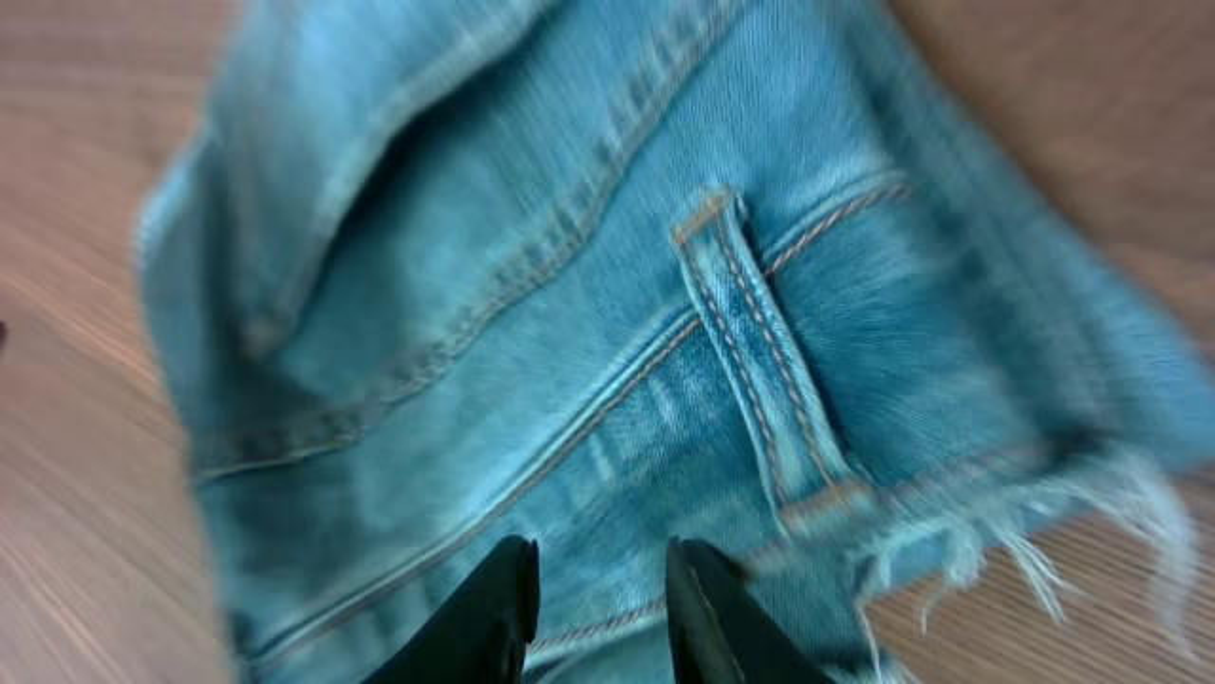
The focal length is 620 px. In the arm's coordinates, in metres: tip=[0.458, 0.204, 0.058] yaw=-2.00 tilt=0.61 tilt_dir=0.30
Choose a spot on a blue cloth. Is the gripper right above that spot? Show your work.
Blue cloth: at (614, 282)
Where the gripper would land: (714, 483)
Offset right in the picture ≈ -0.030 m
Offset up in the picture ≈ 0.052 m
Picture right, in the arm's axes = (cos(yaw), sin(yaw)) = (cos(-2.00), sin(-2.00)) = (-0.416, -0.909)
Picture up, in the arm's axes = (-sin(yaw), cos(yaw)) = (0.909, -0.416)
Move = offset right × picture right + offset up × picture up = -0.030 × (-0.416, -0.909) + 0.052 × (0.909, -0.416) = (0.060, 0.006) m
New position = tip + move = (0.458, 0.204) + (0.060, 0.006) = (0.518, 0.210) m
Length of the move = √(0.060² + 0.006²) = 0.060 m
Lined up (within 0.02 m)? 0.060 ≥ 0.02, so no
